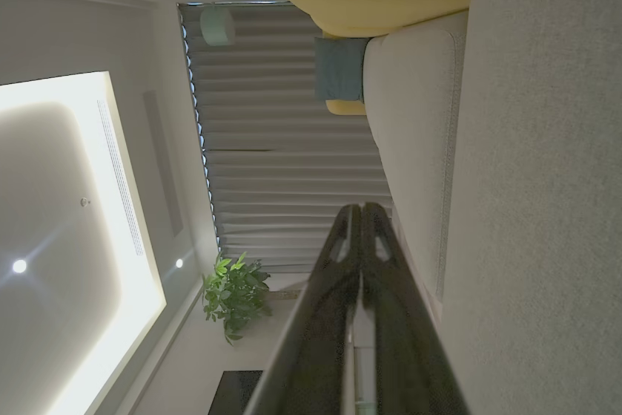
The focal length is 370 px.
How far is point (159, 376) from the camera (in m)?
3.076
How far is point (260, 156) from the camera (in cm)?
393.0
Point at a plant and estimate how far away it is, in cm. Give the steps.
Position in the image: (234, 287)
Edge pixels: (206, 300), (265, 297)
Apparent size = √((265 - 206)² + (300 - 297)²) = 59 px
Real size ≈ 56.4 cm
Distance from the camera = focal length · real size / apparent size = 370 · 56.4 / 59 = 353.7 cm
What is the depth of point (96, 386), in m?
2.743
